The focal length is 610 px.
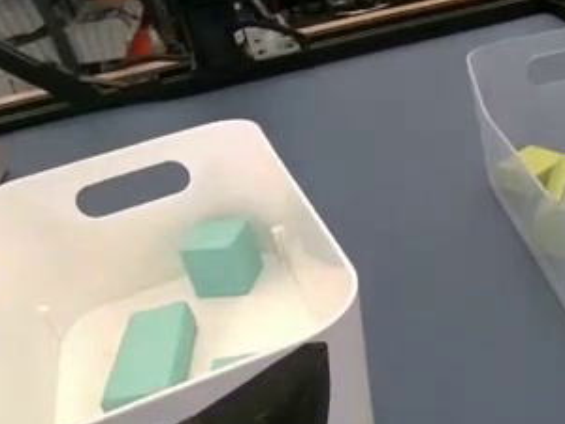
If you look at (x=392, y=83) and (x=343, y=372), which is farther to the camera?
(x=392, y=83)

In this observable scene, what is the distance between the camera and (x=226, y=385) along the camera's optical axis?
6.72 inches

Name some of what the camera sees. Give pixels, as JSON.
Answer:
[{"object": "white tray", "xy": [341, 398]}]

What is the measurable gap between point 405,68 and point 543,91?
252mm

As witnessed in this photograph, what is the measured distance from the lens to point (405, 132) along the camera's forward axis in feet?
1.523

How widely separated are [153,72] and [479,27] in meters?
0.355

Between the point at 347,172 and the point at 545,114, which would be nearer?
the point at 545,114

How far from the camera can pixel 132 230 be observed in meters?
0.339

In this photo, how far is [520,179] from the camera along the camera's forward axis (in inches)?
10.97

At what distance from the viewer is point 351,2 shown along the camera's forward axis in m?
3.610

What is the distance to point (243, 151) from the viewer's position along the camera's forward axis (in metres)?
0.324

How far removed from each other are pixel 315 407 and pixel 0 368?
0.636 feet

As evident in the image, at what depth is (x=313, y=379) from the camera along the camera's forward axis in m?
0.088

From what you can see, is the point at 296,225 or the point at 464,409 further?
the point at 296,225

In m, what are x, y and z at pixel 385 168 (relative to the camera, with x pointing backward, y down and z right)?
(-0.425, -0.030, 0.073)

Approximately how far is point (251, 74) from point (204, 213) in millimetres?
347

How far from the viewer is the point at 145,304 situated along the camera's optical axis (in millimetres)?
343

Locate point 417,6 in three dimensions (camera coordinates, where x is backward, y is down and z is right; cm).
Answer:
(-71.4, -24.0, 15.9)
